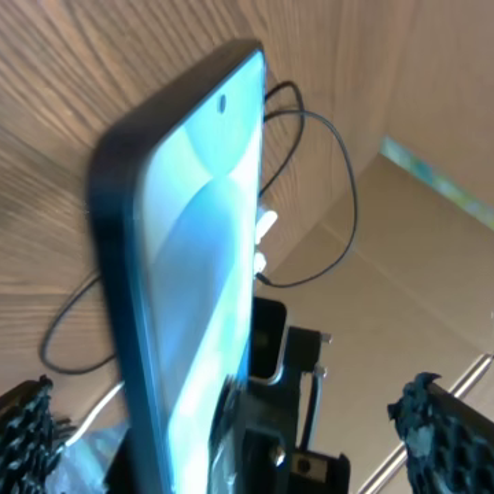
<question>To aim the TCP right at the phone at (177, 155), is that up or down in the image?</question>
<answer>Up.</answer>
